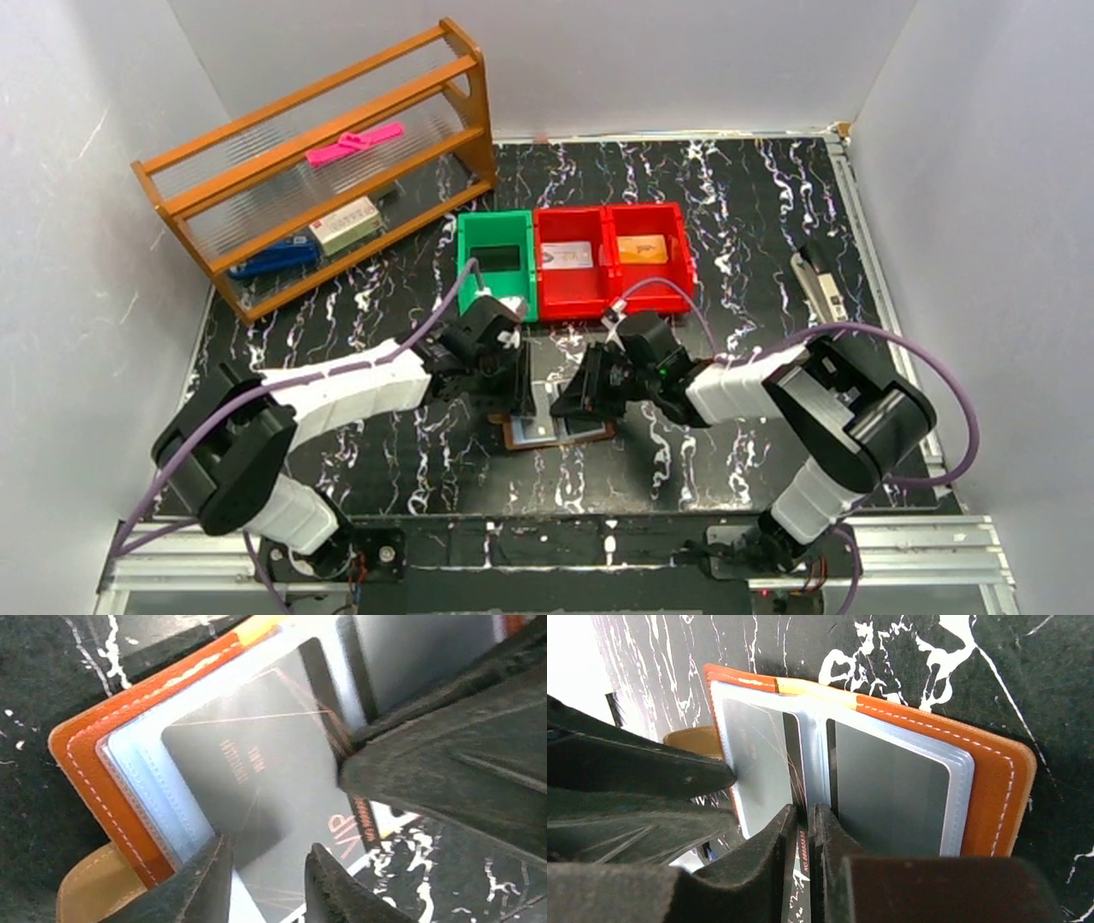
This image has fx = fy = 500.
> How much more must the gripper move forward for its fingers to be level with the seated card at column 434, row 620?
approximately 2.4 inches
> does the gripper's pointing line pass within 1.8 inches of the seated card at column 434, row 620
no
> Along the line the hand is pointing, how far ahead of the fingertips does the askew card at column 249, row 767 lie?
approximately 0.8 inches
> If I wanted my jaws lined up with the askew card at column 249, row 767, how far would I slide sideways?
0.2 inches left
